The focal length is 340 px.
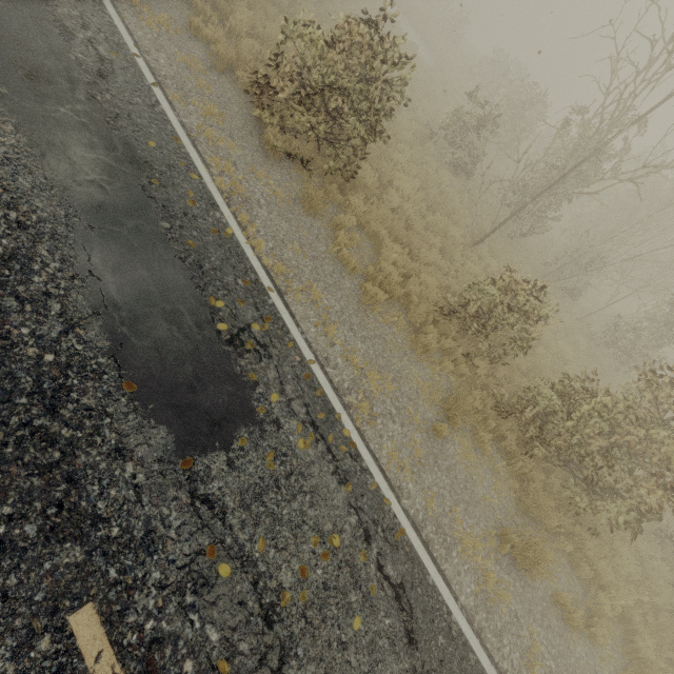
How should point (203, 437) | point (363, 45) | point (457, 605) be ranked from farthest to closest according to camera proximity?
point (363, 45), point (457, 605), point (203, 437)

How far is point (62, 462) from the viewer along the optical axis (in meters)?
3.26

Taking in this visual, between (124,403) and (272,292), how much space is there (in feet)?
9.30

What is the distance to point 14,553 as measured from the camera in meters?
2.84

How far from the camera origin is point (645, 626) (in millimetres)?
7480

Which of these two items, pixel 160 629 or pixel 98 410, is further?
pixel 98 410

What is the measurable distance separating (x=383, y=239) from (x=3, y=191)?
7.17m

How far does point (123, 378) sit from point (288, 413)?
2117 millimetres

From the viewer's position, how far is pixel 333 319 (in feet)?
21.6

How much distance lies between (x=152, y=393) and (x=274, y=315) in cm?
224

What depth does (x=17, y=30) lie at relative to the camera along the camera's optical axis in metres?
5.24

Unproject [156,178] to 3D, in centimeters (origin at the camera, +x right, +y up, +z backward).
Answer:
(-294, 258, -548)

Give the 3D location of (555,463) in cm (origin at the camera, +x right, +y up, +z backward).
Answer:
(505, -293, -778)

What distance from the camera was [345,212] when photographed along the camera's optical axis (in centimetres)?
866

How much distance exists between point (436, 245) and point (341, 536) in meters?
8.13

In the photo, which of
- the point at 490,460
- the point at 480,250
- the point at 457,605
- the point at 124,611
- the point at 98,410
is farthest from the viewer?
the point at 480,250

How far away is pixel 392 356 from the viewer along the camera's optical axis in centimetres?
706

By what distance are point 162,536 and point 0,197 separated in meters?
4.36

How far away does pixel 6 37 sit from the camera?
507cm

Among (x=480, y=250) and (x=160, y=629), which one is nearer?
(x=160, y=629)

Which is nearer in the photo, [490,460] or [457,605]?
[457,605]

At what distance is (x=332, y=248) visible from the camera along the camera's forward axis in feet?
24.8

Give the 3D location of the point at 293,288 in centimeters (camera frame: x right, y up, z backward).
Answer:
(-82, 92, -634)
